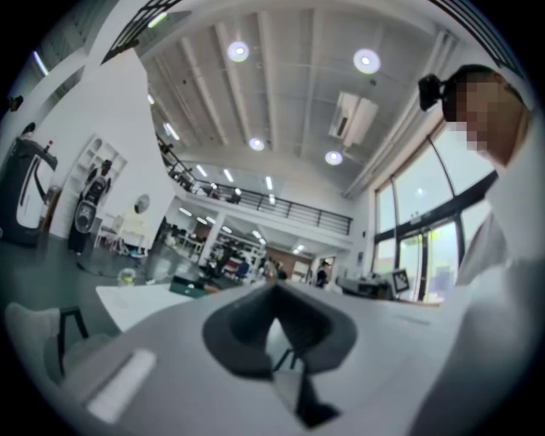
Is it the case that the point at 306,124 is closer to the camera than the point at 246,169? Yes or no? yes
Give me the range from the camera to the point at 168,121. It's about 460 cm away.
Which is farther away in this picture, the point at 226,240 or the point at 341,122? The point at 226,240, it's more distant.
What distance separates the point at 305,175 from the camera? About 528 cm from the camera.
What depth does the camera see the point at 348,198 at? It's 495 cm away.
